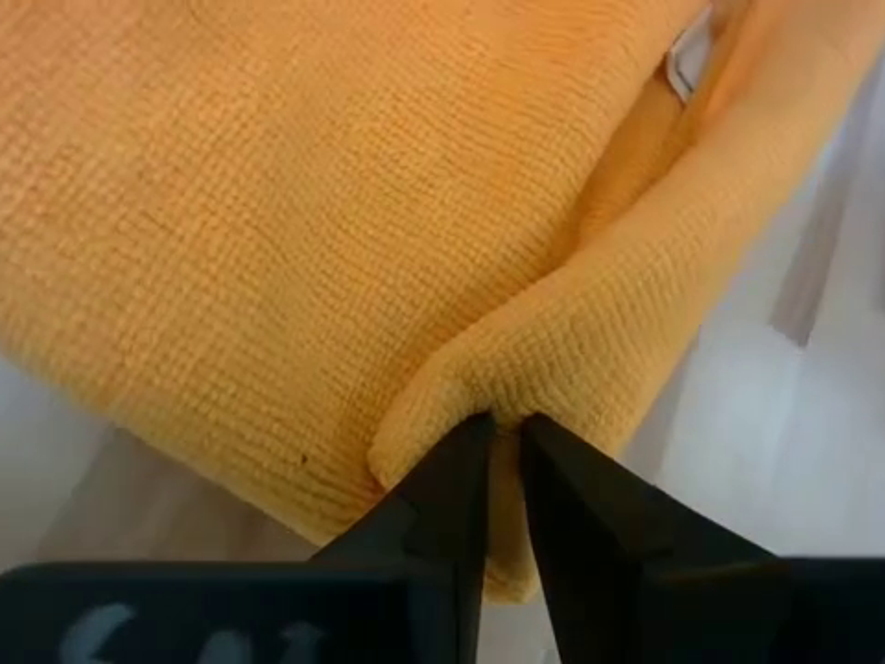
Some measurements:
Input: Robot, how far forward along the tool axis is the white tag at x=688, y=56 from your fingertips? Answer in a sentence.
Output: The forward offset of the white tag at x=688, y=56 from the gripper's fingertips along the approach axis is 4.7 centimetres.
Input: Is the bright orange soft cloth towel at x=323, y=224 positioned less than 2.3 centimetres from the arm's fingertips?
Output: No
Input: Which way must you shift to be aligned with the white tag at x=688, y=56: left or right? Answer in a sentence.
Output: Compared with the jaws, the white tag at x=688, y=56 is off to the right.
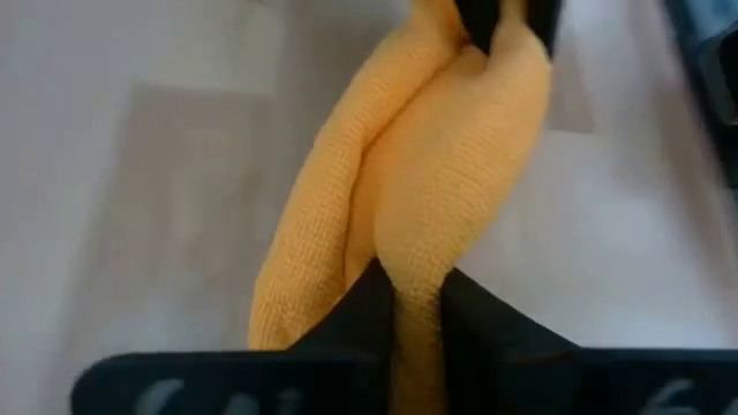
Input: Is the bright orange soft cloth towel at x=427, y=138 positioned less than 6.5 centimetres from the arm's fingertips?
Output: Yes
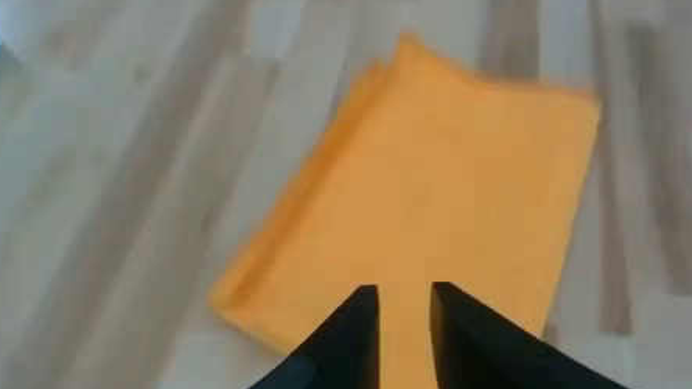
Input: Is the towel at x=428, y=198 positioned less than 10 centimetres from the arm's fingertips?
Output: No
